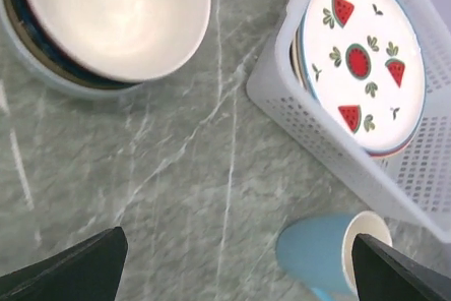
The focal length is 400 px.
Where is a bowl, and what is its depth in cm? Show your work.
Location: (126, 9)
Edges: (33, 14), (209, 14)
Size in pixels = 209 - 33 = 176 px
Physical size ≈ 11.0 cm
Distance from the camera = focal length × physical size / size in pixels = 400 × 11.0 / 176 = 25.0 cm
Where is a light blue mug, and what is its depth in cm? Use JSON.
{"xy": [316, 245], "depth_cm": 38.7}
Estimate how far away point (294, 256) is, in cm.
41.7
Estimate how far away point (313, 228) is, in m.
0.40
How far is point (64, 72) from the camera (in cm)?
25.1
